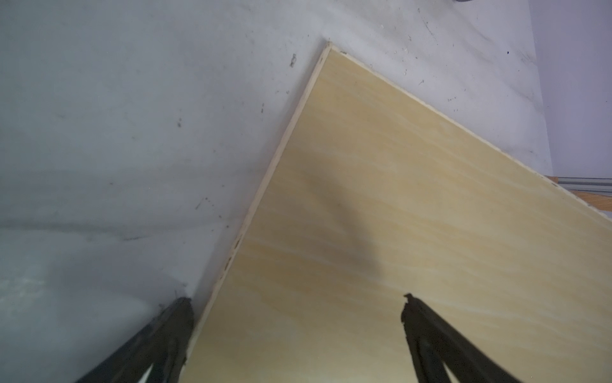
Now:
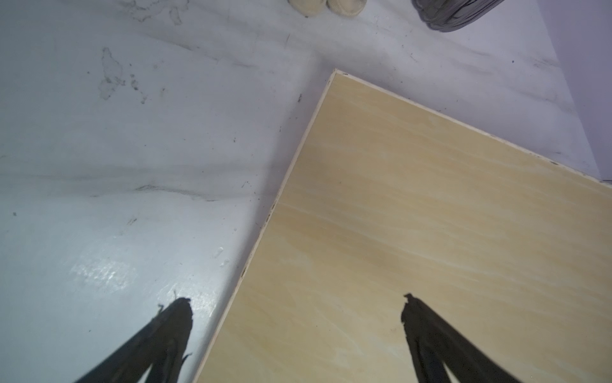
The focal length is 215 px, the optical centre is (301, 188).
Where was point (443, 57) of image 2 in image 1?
[455, 35]
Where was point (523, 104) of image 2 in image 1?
[512, 100]
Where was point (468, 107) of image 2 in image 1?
[473, 98]
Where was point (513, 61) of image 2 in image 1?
[507, 52]
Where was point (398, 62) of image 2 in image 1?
[414, 31]
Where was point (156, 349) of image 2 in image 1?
on the gripper
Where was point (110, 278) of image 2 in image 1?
out of view
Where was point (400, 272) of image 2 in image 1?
hidden
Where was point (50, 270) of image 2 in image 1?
out of view
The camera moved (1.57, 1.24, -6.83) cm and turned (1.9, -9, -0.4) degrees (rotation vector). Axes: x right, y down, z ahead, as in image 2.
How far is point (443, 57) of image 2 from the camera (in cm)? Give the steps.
Match in image 1: (455, 35)
Lens distortion: small, but non-square pixels can throw off triangulation
Depth ≈ 26.4 cm
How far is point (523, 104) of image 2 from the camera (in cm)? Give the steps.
Match in image 1: (512, 100)
Lens distortion: small
With the camera's turn undone = (512, 100) rotated by (-1.9, 9, 0.4) degrees = (588, 94)
Parallax in x = 588 - 523 = 65 px
Pixels from centre = 588 - 301 = 287 px
Depth = (focal length × move right - pixels from centre × move ahead) / parallax = (215 × 1.57 - 287 × (-6.83)) / 65 = (337.55 - (-1960.21)) / 65 = 2297.76 / 65 = 35.4 cm
